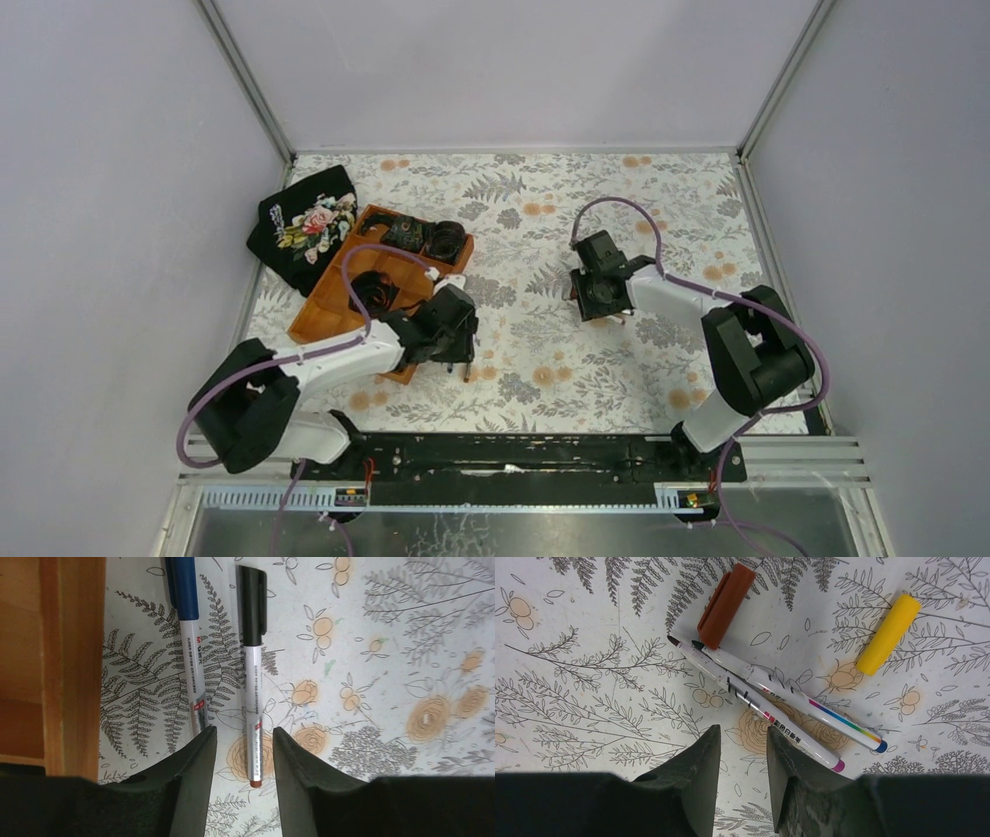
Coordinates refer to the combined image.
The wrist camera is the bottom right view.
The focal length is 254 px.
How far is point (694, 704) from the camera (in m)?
0.156
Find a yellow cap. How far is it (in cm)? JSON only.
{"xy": [887, 633], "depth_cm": 13.0}
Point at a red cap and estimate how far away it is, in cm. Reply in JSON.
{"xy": [725, 605], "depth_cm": 12.4}
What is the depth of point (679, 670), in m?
0.146
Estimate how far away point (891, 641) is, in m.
0.131
